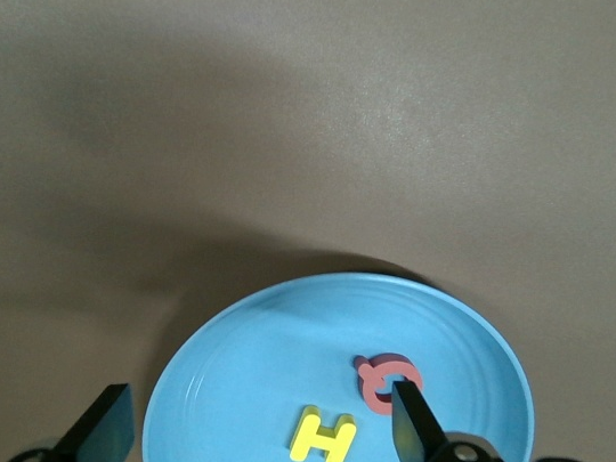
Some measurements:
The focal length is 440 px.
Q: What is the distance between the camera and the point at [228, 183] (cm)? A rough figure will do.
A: Roughly 20 cm.
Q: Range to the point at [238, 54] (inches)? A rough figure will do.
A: 7 in, roughly.
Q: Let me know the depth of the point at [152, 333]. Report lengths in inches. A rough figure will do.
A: Looks like 9 in.
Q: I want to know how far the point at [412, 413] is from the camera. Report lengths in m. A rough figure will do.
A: Maybe 0.13 m.
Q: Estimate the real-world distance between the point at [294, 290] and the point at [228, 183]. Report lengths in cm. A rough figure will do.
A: Just about 6 cm.
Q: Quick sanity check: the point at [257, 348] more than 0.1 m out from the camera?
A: Yes.
